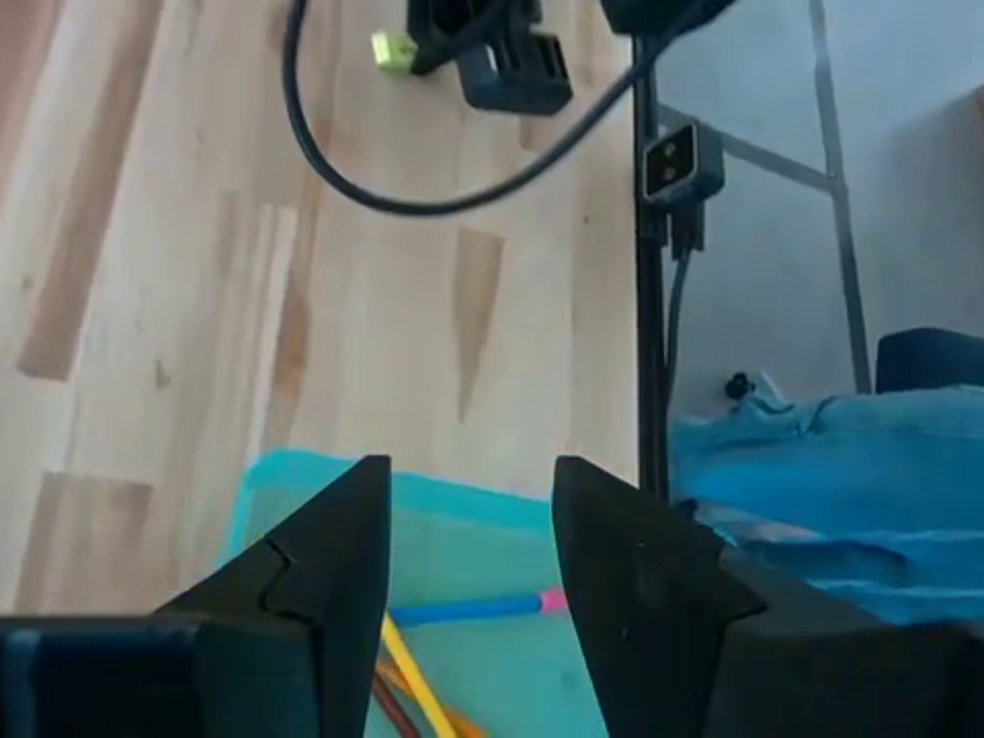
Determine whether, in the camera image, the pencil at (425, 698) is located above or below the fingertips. below
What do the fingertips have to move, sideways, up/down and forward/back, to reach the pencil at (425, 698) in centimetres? left: 0.9 cm, down: 19.3 cm, forward: 14.3 cm
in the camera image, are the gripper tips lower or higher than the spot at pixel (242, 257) lower
